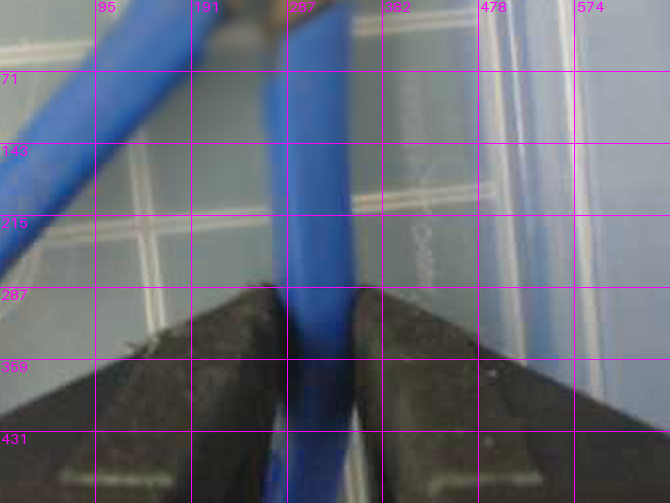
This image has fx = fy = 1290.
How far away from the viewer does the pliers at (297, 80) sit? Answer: 137 millimetres
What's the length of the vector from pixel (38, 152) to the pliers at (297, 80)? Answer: 30 millimetres
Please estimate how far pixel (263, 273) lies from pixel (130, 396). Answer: 72 millimetres
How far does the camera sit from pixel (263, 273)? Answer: 181 millimetres
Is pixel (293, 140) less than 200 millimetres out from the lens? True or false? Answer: true
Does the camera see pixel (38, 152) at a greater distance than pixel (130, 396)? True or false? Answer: true
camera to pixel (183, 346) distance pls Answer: 124 millimetres
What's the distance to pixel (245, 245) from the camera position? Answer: 180 millimetres
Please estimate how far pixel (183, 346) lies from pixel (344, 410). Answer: 27 millimetres
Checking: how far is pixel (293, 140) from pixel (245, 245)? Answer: 44 millimetres
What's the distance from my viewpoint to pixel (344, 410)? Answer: 145 millimetres
